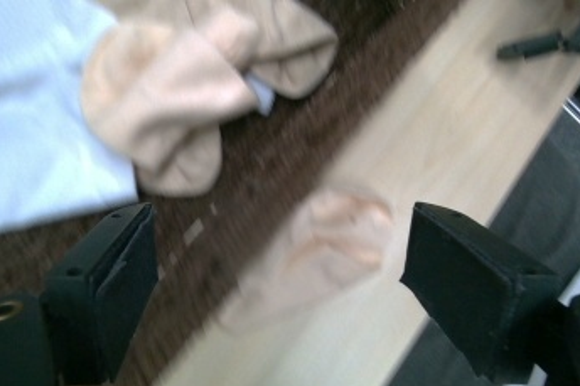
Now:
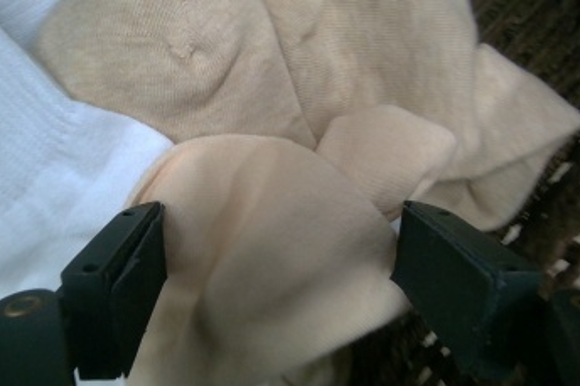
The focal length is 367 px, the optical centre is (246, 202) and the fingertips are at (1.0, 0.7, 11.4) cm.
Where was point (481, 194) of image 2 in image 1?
[289, 71]
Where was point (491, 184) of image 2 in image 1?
[294, 66]
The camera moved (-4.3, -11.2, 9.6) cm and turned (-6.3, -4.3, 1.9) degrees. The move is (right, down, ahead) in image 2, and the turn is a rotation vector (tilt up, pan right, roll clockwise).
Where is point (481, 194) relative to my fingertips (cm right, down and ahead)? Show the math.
In image 1: (289, 71)
Lens distortion: small
Without the rotation = (289, 71) rotated by (6.3, 4.3, -1.9) degrees = (315, 20)
Disparity in y = 20 - 194 = -174 px
Pixels from centre = 20 - 202 = -182 px
Depth = (focal length * move down - pixels from centre * move ahead) / disparity = (367 * (-11.2) - (-182) * 9.6) / (-174) = (-4110.4 - (-1747.2)) / (-174) = -2363.2 / (-174) = 13.6 cm
Right of the camera = (x - centre x) * depth / focal length = (481 - 246) * 13.6 / 367 = 8.7 cm
Down from the camera = (y - centre y) * depth / focal length = (194 - 202) * 13.6 / 367 = -0.3 cm
From the fingertips = (right, down, depth) - fingertips = (8.7, -0.3, 13.6) - (1.0, 0.7, 11.4) = (7.7, -1.0, 2.2) cm
Between the fingers? no
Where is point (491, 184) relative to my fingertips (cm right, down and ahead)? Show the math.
In image 1: (294, 66)
Lens distortion: small
Without the rotation = (294, 66) rotated by (6.3, 4.3, -1.9) degrees = (320, 14)
Disparity in x = 320 - 491 = -171 px
Pixels from centre = 320 - 246 = 74 px
Depth = (focal length * move right - pixels from centre * move ahead) / disparity = (367 * (-4.3) - 74 * 9.6) / (-171) = (-1578.1 - 710.4) / (-171) = -2288.5 / (-171) = 13.4 cm
Right of the camera = (x - centre x) * depth / focal length = (491 - 246) * 13.4 / 367 = 8.9 cm
Down from the camera = (y - centre y) * depth / focal length = (184 - 202) * 13.4 / 367 = -0.7 cm
From the fingertips = (right, down, depth) - fingertips = (8.9, -0.7, 13.4) - (1.0, 0.7, 11.4) = (7.9, -1.4, 2.0) cm
Between the fingers? no
